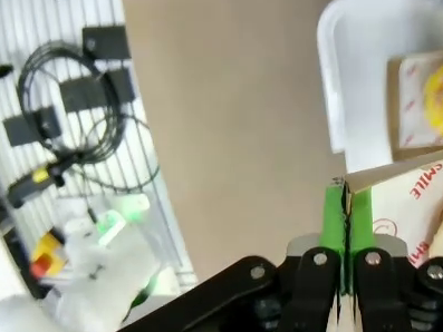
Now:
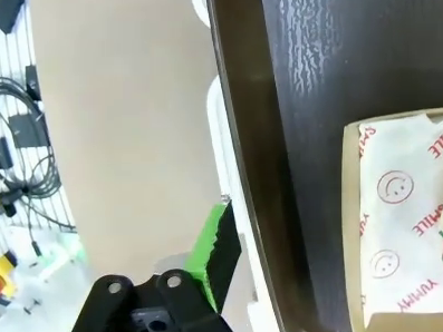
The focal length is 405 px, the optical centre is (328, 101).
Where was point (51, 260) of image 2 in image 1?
[110, 225]
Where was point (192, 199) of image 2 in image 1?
[291, 127]
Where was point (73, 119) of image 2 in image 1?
[165, 63]
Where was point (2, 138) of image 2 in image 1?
[50, 107]
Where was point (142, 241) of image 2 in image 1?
[235, 176]
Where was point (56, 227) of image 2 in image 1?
[110, 192]
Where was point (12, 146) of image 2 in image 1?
[62, 113]
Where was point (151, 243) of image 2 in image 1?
[244, 177]
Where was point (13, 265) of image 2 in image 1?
[61, 241]
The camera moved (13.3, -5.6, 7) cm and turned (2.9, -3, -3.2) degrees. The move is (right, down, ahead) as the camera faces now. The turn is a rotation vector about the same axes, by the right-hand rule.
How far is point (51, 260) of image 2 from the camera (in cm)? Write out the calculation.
Same point in image 1: (110, 225)
Lens distortion: too large to triangulate
Estimated depth ≈ 58.9 cm
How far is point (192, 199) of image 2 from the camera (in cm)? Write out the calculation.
Same point in image 1: (291, 127)
Lens distortion: too large to triangulate
Estimated depth ≈ 43.6 cm
